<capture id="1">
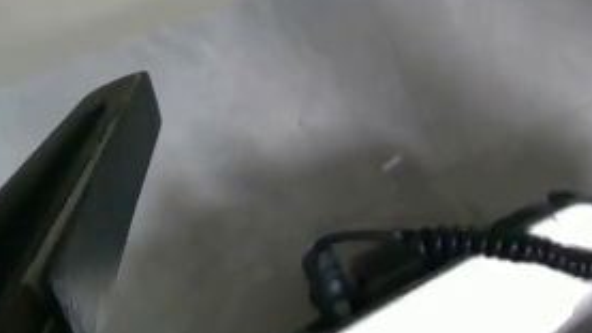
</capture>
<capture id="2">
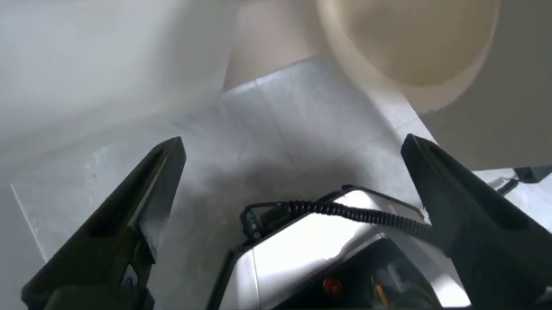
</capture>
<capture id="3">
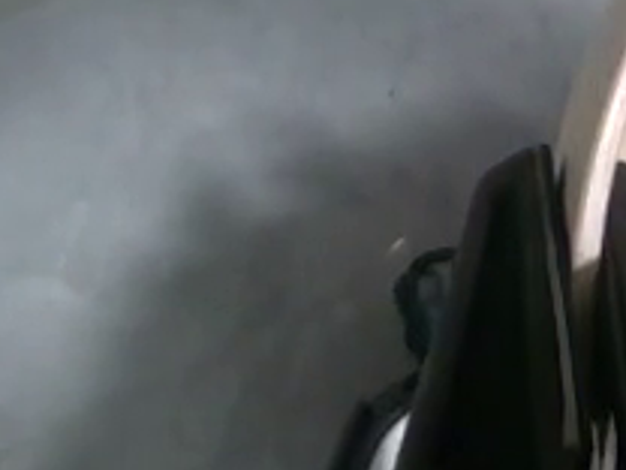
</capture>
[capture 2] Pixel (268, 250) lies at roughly 454 millimetres from the camera.
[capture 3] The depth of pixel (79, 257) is 652 millimetres.
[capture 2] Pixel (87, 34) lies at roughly 220 millimetres from the camera.
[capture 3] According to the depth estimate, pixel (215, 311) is 663 millimetres from the camera.
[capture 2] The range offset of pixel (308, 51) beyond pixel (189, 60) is 262 millimetres.
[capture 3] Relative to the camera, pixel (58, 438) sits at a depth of 664 millimetres.
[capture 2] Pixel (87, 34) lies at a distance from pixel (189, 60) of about 133 millimetres.
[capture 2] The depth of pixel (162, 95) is 398 millimetres.
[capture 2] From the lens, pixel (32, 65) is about 221 millimetres away.
